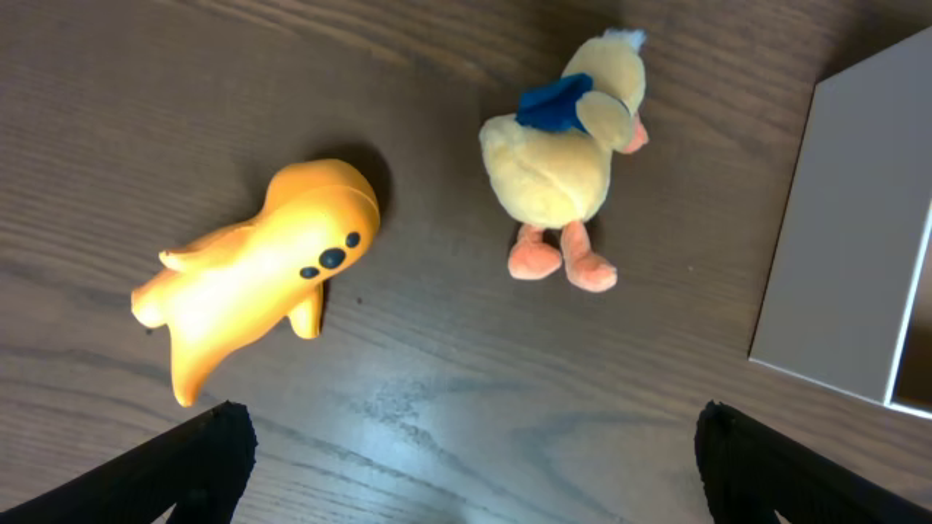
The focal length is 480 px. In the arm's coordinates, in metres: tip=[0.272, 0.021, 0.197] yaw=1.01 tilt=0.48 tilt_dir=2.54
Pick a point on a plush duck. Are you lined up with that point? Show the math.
Plush duck: pixel (551, 143)
Where the gripper would land: (459, 323)
Offset right in the image ≈ 0.046 m
Offset up in the image ≈ 0.100 m
Image right, in the arm's axes = (cos(yaw), sin(yaw)) = (cos(1.01), sin(1.01)) = (0.532, 0.847)
Image up, in the arm's axes = (-sin(yaw), cos(yaw)) = (-0.847, 0.532)
Move = offset right · image right + offset up · image up = 0.046 · (0.532, 0.847) + 0.100 · (-0.847, 0.532) = (-0.060, 0.092) m
New position = tip + move = (0.272, 0.021) + (-0.060, 0.092) = (0.212, 0.113) m
Distance to move = √((-0.060)² + 0.092²) = 0.110 m
Lined up (within 0.02 m)? 0.110 ≥ 0.02, so no
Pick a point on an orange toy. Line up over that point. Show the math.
Orange toy: pixel (243, 278)
Where the gripper would land: (459, 323)
Offset right in the image ≈ -0.110 m
Offset up in the image ≈ 0.028 m
Image right, in the arm's axes = (cos(yaw), sin(yaw)) = (cos(1.01), sin(1.01)) = (0.532, 0.847)
Image up, in the arm's axes = (-sin(yaw), cos(yaw)) = (-0.847, 0.532)
Move = offset right · image right + offset up · image up = -0.110 · (0.532, 0.847) + 0.028 · (-0.847, 0.532) = (-0.082, -0.078) m
New position = tip + move = (0.272, 0.021) + (-0.082, -0.078) = (0.190, -0.057) m
Distance to move = √((-0.082)² + (-0.078)²) = 0.113 m
Lined up to begin with (within 0.02 m)? 0.113 ≥ 0.02, so no
